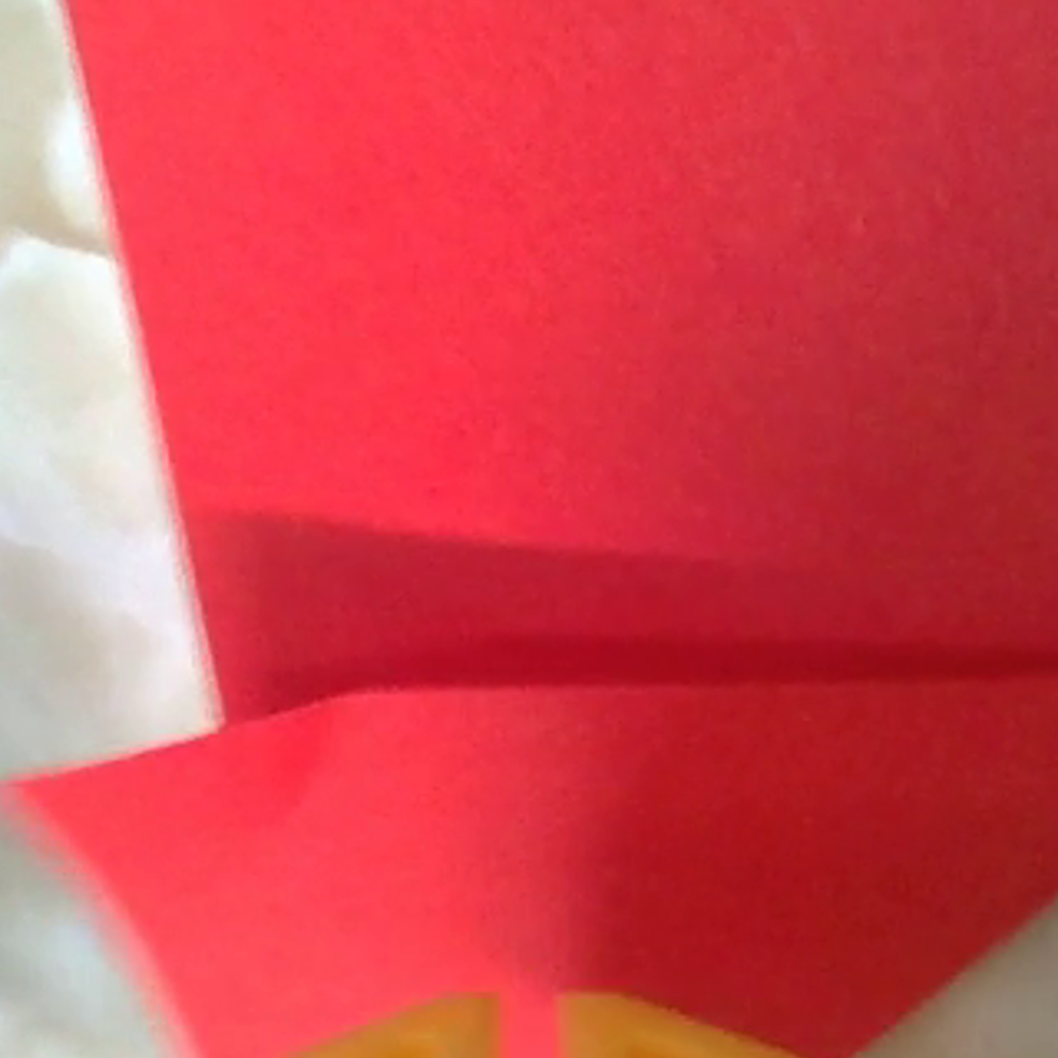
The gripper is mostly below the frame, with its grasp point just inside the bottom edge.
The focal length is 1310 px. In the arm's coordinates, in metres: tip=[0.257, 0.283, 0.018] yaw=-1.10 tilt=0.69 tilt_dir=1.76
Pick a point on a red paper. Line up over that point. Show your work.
Red paper: at (735, 243)
Spot straight below the gripper: (633, 974)
Gap right in the image ≈ 0.006 m
Gap up in the image ≈ 0.056 m
Image right, in the arm's axes = (cos(yaw), sin(yaw)) = (cos(-1.10), sin(-1.10)) = (0.454, -0.891)
Image up, in the arm's axes = (-sin(yaw), cos(yaw)) = (0.891, 0.454)
Move = gap right * image right + gap up * image up = 0.006 * (0.454, -0.891) + 0.056 * (0.891, 0.454) = (0.053, 0.020) m
Target = tip + move = (0.257, 0.283) + (0.053, 0.020) = (0.310, 0.303) m
Distance to move = sqrt(0.053^2 + 0.020^2) = 0.057 m
Lined up to begin with (within 0.02 m)? 0.057 >= 0.02, so no
